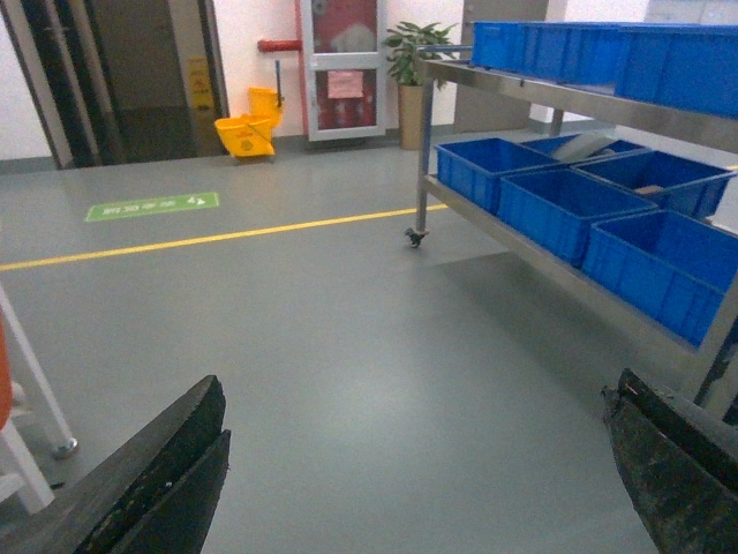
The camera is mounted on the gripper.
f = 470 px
- pixel 626,259 to pixel 2,306 dist (cm): 151.1
- distance camera to the white frame leg at pixel 34,380 (cm): 116.1
- pixel 630,326 depth (cm): 122.6
- estimated depth of pixel 626,259 (cm): 124.9
- pixel 72,500 depth value (cm): 6.7
- far object pixel 128,534 vs pixel 415,247: pixel 415,247
- viewer distance to pixel 2,306 (cm): 101.3
